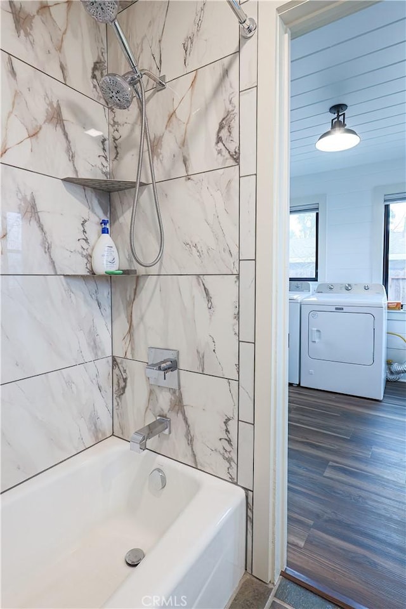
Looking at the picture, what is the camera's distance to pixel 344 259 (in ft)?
12.2

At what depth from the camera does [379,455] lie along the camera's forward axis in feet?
6.79

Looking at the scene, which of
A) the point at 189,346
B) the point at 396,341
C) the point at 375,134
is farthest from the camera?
the point at 396,341

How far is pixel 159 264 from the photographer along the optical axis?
1.37 metres

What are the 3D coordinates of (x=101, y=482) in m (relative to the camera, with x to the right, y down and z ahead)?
(-0.44, 0.77, 1.37)

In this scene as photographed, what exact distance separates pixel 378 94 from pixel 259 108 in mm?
1701

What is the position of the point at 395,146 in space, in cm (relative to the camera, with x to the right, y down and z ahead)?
(186, -153, 306)

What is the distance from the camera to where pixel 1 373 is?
1.11 meters

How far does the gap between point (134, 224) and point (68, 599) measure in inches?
55.7

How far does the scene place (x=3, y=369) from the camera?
1.12 m

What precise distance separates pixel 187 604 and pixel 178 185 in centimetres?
136

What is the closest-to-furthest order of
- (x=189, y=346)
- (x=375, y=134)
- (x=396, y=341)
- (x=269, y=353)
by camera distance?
(x=269, y=353) < (x=189, y=346) < (x=375, y=134) < (x=396, y=341)

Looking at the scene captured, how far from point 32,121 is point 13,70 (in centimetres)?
16

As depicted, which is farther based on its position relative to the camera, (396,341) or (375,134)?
(396,341)

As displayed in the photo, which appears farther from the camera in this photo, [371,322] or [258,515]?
[371,322]

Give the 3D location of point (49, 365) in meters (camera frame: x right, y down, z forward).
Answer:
(-0.62, 0.24, 1.27)

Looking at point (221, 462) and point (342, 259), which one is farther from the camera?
point (342, 259)

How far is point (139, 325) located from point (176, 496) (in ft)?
2.41

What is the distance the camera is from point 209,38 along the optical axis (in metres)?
1.17

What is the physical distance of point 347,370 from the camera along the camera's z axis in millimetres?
3041

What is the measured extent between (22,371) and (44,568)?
2.35 feet

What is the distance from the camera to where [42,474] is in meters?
1.24

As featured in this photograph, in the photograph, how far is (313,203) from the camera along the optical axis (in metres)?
3.85
